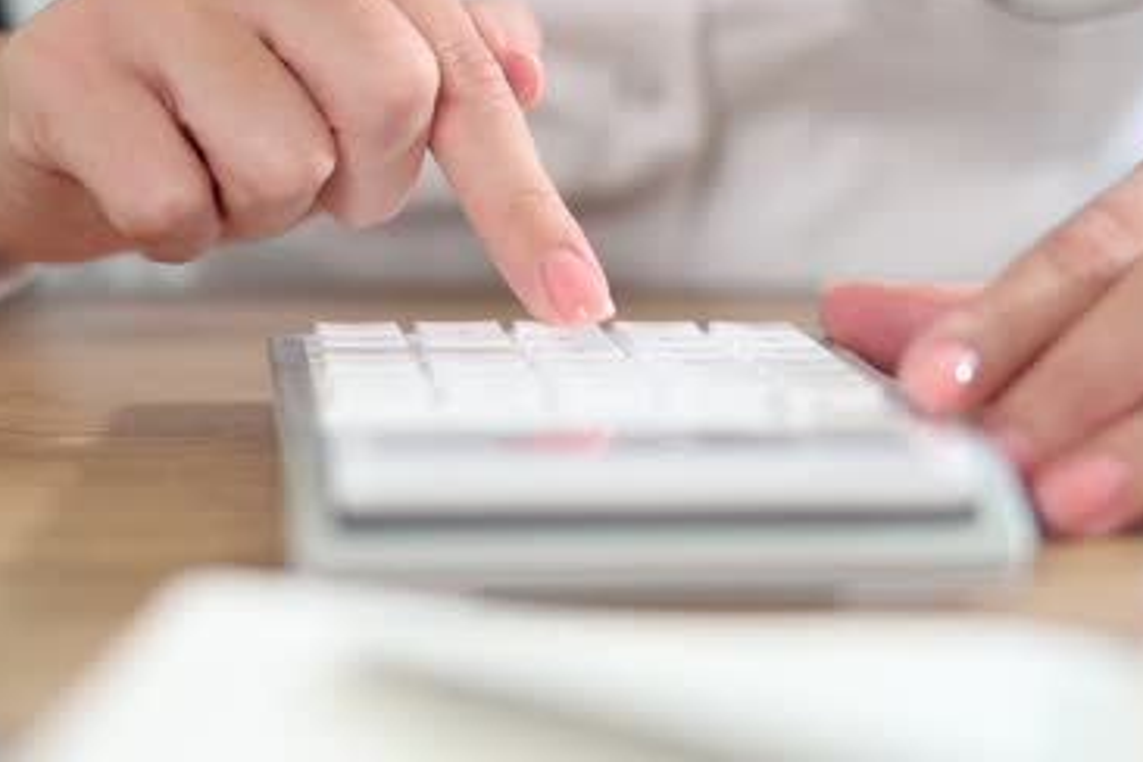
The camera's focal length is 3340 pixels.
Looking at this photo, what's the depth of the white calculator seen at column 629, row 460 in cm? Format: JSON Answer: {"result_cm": 46.3}
